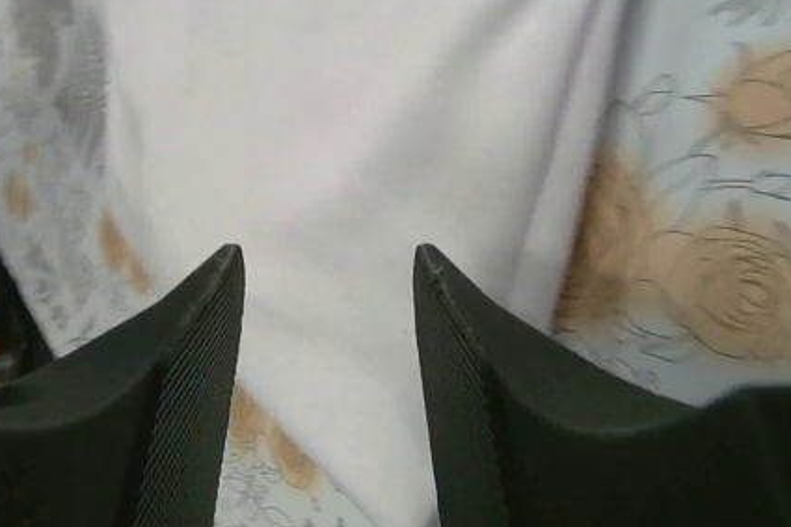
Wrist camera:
Query: would 50 mm of forward travel leave the gripper short of the cloth at column 363, row 10
Answer yes or no.
Result: yes
Query: Is the gripper pointing at the cloth at column 363, row 10 tightly enough, meaning within 20 mm? Answer yes or no.
Result: yes
